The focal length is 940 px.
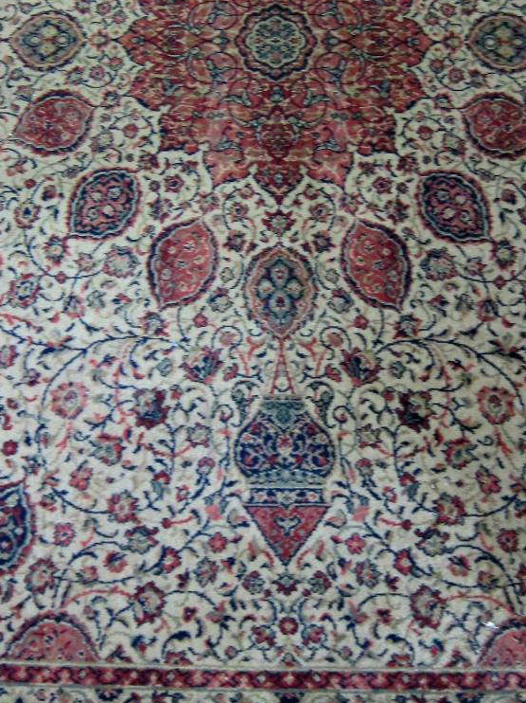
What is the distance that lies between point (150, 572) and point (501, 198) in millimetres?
829

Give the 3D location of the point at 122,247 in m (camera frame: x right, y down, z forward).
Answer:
(-0.23, -0.17, 1.54)

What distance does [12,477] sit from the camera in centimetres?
140

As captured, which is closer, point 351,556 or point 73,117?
point 351,556

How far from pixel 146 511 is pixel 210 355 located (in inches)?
10.0

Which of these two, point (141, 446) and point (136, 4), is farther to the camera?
point (136, 4)

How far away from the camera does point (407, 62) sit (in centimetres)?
169

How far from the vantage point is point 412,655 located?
1.31 metres

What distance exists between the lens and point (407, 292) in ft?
4.97

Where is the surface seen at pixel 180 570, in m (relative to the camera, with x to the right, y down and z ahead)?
(-0.12, 0.30, 1.35)

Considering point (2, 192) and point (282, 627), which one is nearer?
point (282, 627)

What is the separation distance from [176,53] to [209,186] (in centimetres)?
29

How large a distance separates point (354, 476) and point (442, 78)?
757mm

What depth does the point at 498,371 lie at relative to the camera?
57.6 inches

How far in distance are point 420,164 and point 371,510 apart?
1.99ft

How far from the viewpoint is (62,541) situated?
137cm

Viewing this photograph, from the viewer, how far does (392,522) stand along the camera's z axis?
54.0 inches

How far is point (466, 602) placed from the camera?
1337mm

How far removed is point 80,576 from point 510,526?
0.61m

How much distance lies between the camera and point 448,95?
167 centimetres

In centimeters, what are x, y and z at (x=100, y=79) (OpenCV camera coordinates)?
(-29, -49, 167)
